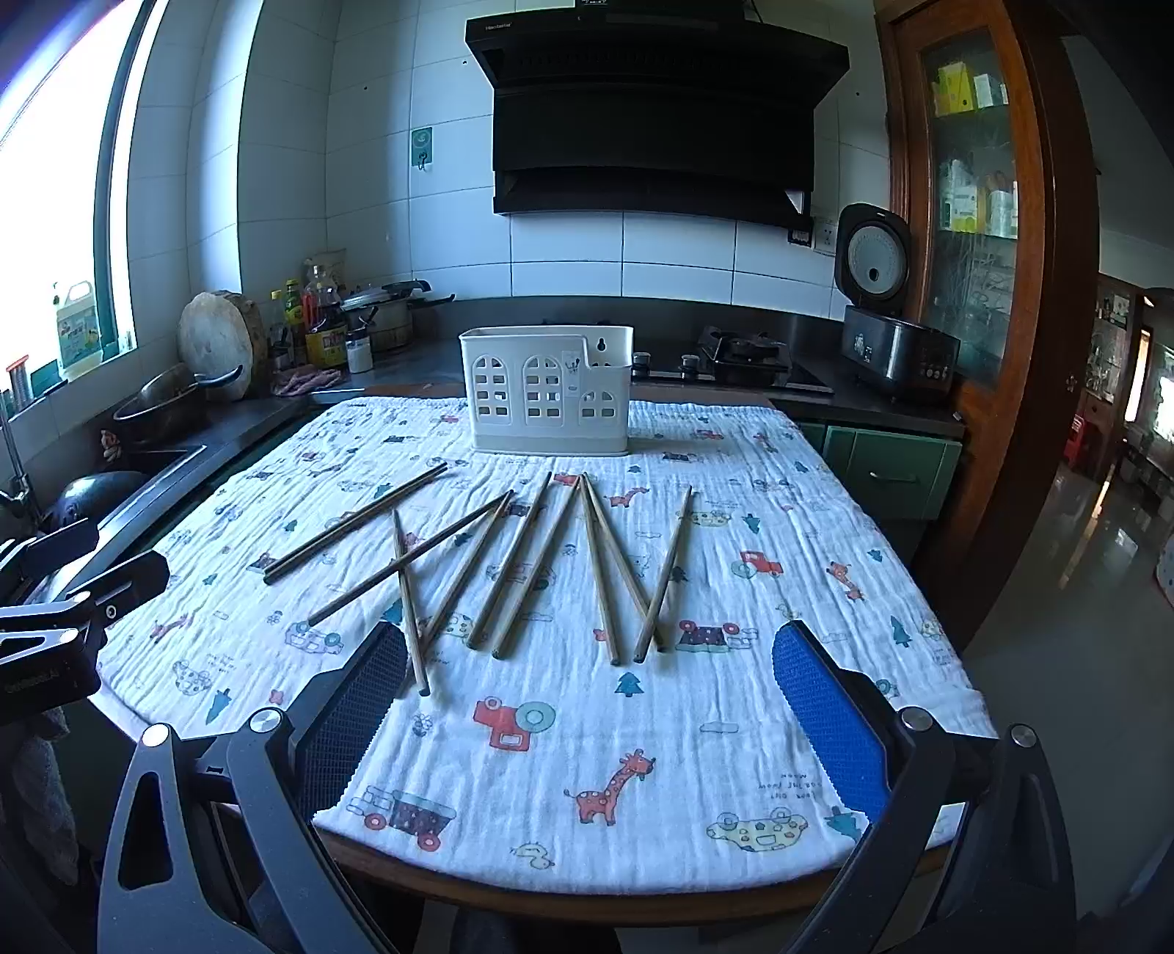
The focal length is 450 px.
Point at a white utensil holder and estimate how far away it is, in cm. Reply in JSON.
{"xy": [548, 389], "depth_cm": 49.1}
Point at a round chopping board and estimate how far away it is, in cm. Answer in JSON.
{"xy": [221, 332], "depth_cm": 76.0}
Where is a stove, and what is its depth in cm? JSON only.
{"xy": [723, 359], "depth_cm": 99.7}
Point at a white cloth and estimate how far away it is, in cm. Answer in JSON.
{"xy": [442, 796], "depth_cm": 18.5}
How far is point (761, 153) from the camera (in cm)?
88.3
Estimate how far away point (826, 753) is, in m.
0.074
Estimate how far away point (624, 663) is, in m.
0.268
